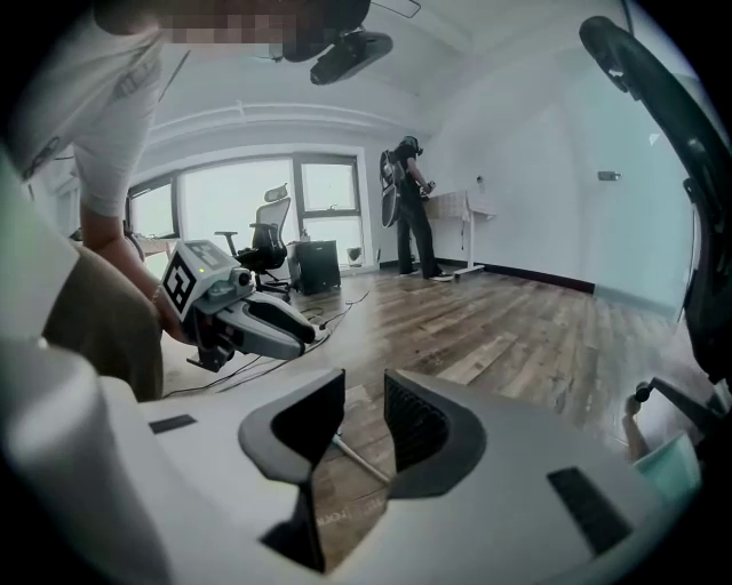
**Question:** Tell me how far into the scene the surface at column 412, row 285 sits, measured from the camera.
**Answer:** About 166.5 centimeters from the camera.

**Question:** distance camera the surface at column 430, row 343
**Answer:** 73.9 centimeters.

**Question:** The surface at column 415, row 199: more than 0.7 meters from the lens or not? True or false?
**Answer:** true

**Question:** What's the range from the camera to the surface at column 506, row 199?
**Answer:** It's 146.7 centimeters away.

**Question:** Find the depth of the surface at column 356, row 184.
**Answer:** Estimated at 244.7 centimeters.

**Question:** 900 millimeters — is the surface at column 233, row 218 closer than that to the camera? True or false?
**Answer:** false

